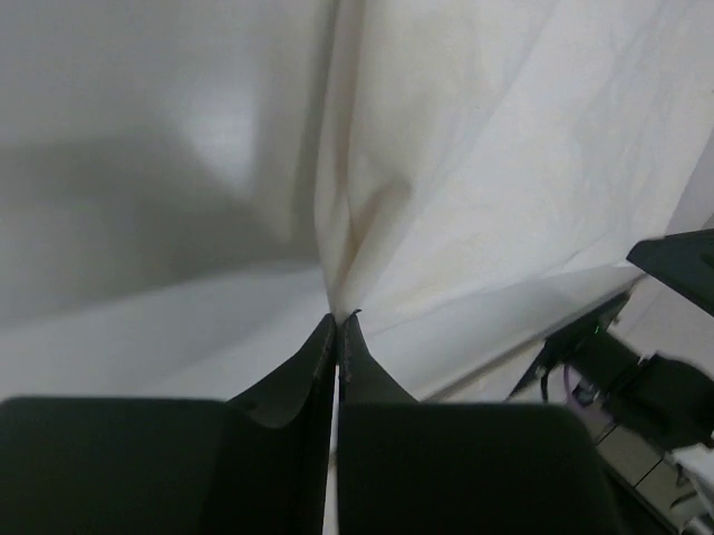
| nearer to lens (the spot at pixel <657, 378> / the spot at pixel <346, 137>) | the spot at pixel <346, 137> |
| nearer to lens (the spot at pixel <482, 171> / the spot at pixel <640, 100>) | the spot at pixel <482, 171> |
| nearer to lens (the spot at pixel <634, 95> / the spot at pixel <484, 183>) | the spot at pixel <484, 183> |
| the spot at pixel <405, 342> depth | 258 mm |
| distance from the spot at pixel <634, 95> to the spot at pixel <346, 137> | 189 mm |
